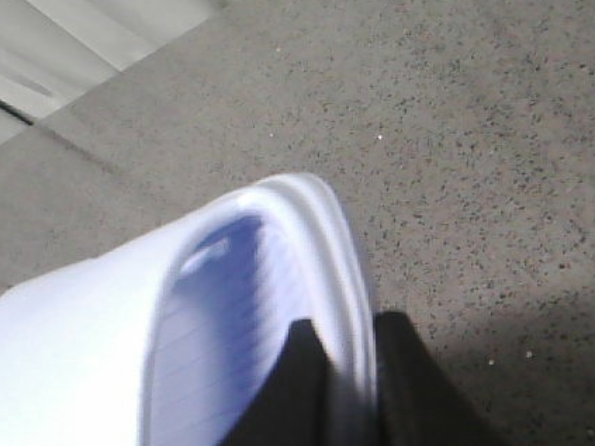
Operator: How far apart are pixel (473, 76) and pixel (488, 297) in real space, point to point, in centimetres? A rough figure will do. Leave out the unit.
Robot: 15
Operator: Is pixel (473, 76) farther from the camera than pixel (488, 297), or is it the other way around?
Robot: pixel (473, 76)
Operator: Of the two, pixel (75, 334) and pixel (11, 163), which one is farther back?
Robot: pixel (11, 163)
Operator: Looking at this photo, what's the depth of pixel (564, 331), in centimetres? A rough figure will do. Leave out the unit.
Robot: 30
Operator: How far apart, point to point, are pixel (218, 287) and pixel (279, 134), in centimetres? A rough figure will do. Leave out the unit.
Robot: 38
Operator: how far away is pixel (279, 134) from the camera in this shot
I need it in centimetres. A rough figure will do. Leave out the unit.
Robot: 55
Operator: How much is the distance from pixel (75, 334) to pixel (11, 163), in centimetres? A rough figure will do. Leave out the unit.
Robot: 92
